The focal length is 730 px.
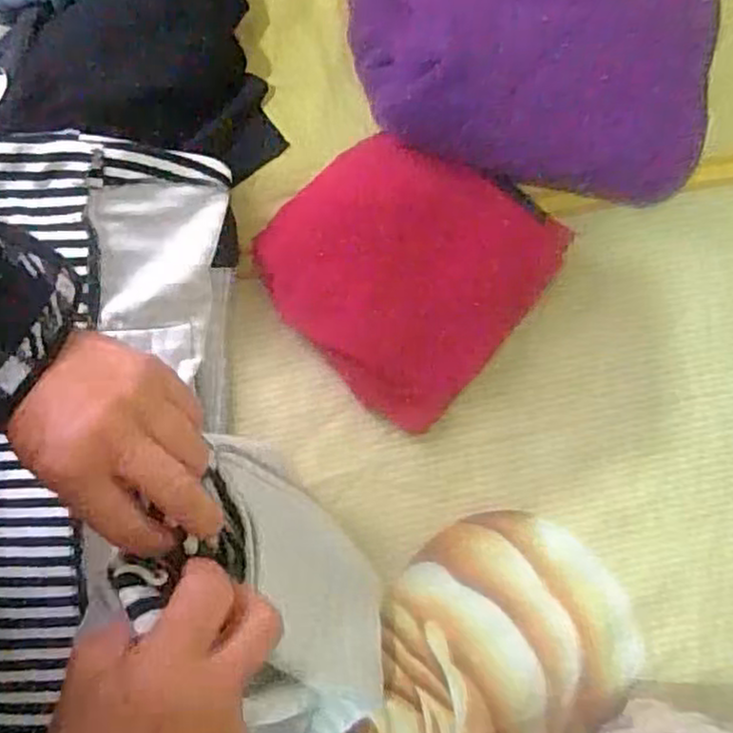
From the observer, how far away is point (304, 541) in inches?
16.78

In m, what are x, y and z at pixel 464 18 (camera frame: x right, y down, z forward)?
(0.064, -0.258, 0.549)

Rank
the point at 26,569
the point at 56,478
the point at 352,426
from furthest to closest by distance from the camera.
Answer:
1. the point at 352,426
2. the point at 26,569
3. the point at 56,478

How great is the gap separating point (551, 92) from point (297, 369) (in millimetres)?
267

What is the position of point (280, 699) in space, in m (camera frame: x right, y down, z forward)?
(-0.050, 0.170, 0.383)

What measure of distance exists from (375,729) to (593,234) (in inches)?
16.22

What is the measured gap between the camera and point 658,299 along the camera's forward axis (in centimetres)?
63.8

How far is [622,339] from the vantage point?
2.059 ft

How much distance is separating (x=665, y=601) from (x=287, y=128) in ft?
1.474

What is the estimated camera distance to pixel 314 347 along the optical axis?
55.8 centimetres

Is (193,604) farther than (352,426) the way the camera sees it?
No

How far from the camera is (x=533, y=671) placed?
1.813 ft

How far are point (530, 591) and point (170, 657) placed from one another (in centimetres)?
35.2

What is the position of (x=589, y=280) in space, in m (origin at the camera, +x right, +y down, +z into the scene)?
(0.166, -0.071, 0.628)

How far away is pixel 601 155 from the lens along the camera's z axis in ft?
1.834

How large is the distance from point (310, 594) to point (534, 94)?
0.372 metres

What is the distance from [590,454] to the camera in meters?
0.606

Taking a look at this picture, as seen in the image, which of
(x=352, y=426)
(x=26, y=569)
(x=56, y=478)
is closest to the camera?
(x=56, y=478)

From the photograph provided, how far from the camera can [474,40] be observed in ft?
1.776

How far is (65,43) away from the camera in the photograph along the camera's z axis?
19.83 inches

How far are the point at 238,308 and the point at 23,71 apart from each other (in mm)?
245

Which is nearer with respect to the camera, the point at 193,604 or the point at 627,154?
the point at 193,604
